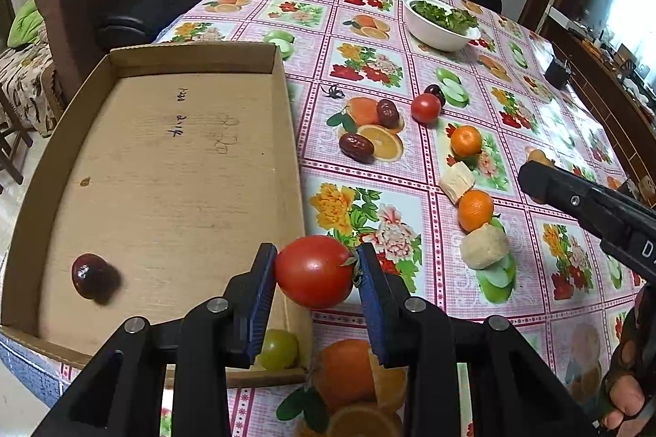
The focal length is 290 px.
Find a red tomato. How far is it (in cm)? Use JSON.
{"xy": [312, 275], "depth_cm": 10.0}
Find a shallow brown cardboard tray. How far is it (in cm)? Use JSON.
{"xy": [153, 182], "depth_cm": 19.5}
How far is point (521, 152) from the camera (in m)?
0.296
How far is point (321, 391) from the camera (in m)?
0.133
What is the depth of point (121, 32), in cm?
92.0
